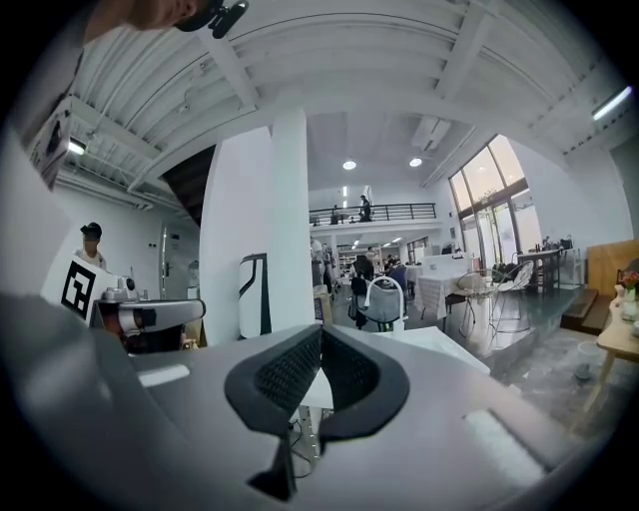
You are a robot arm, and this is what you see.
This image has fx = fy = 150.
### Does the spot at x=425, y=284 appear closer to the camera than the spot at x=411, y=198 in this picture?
yes

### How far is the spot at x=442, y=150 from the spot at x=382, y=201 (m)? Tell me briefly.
It's about 3.60m.

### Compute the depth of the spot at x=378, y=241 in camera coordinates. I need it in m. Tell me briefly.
About 7.74m from the camera.

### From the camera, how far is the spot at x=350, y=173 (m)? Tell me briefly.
Estimated at 6.86m.

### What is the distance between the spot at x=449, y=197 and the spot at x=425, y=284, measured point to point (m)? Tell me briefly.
Roughly 6.36m.

